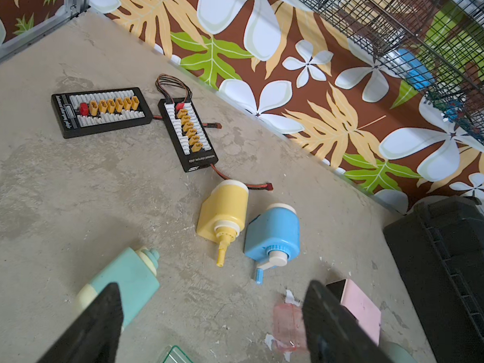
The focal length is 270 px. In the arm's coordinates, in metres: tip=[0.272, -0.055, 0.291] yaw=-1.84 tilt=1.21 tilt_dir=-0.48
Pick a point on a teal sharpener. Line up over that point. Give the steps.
Teal sharpener: pixel (127, 283)
Spot straight below the gripper: (90, 354)
Gap right in the image: about 0.010 m
Gap up in the image: about 0.048 m
Image right, in the arm's axes = (cos(yaw), sin(yaw)) = (cos(-1.84), sin(-1.84)) = (-0.266, -0.964)
Image up, in the arm's axes = (-sin(yaw), cos(yaw)) = (0.964, -0.266)
Move = gap right * image right + gap up * image up = 0.010 * (-0.266, -0.964) + 0.048 * (0.964, -0.266) = (0.044, -0.022) m
Goal = tip + move = (0.272, -0.055) + (0.044, -0.022) = (0.316, -0.077) m
Length of the move = sqrt(0.044^2 + (-0.022)^2) = 0.049 m
Lined up already (within 0.02 m)? 0.049 >= 0.02, so no
